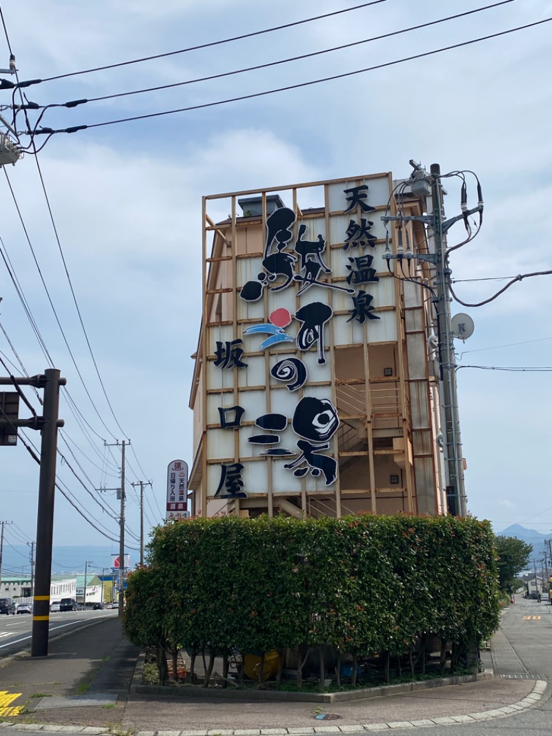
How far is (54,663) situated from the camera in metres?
17.0

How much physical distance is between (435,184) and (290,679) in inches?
428

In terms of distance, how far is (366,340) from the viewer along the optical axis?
21.6m

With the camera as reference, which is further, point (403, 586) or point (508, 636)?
point (508, 636)

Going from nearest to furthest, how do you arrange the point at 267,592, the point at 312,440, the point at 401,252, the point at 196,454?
the point at 267,592 < the point at 401,252 < the point at 312,440 < the point at 196,454

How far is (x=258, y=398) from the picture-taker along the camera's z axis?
22.0m

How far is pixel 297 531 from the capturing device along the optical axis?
40.6 feet

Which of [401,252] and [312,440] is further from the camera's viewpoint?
[312,440]

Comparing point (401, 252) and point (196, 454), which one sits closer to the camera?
point (401, 252)

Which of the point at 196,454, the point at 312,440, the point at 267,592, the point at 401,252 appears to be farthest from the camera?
the point at 196,454

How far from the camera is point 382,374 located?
23828mm

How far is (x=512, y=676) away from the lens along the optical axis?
14.4 meters

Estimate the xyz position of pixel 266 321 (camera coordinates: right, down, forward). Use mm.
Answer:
(-276, -1382, 22469)

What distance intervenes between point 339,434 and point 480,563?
28.1 feet

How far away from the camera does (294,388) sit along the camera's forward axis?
71.3 feet

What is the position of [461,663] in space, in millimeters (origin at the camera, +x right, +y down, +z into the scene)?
(3466, 5499, 14117)

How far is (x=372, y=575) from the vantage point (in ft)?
41.3

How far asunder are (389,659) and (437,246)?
28.5ft

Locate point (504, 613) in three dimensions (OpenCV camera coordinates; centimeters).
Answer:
(1379, 1479, 4566)

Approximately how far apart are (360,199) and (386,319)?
3809 millimetres

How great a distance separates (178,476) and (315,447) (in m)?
10.2

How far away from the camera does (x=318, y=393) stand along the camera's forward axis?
21625 millimetres

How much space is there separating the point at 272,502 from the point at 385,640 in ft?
29.9
